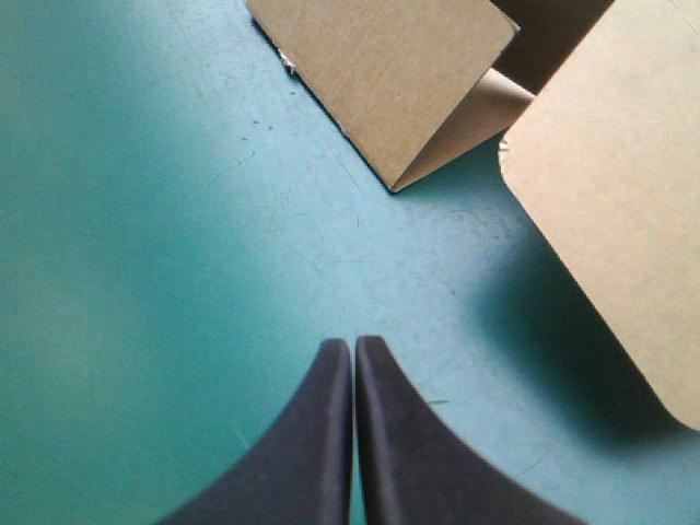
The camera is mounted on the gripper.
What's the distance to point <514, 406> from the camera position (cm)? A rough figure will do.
24 centimetres
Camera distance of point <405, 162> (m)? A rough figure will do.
0.28 metres
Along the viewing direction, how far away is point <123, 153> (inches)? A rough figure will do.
13 inches
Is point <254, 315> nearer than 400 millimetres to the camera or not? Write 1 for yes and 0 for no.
1
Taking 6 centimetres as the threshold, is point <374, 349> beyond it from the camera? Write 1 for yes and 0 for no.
1
